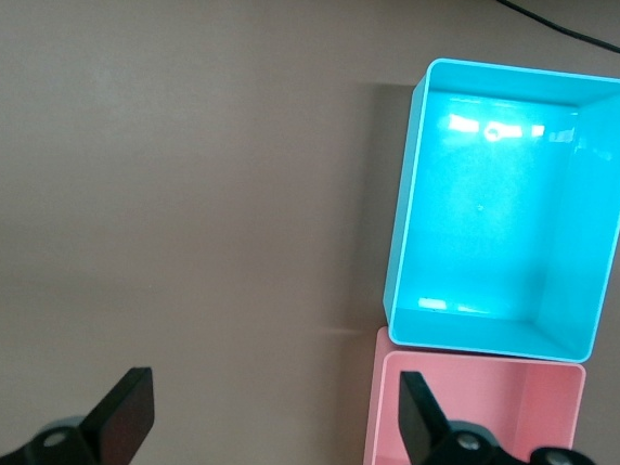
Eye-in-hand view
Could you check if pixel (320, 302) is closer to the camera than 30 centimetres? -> No.
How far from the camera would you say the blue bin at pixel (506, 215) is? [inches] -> Looks like 22.6 inches.
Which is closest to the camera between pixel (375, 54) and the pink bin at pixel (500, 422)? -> Pixel (375, 54) is nearer.
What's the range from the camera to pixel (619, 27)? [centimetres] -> Pixel (619, 27) sits about 53.2 centimetres away.
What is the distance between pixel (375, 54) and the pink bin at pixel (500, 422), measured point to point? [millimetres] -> Roughly 551 millimetres in a straight line.
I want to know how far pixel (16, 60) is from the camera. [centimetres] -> It's roughly 53.6 centimetres from the lens.
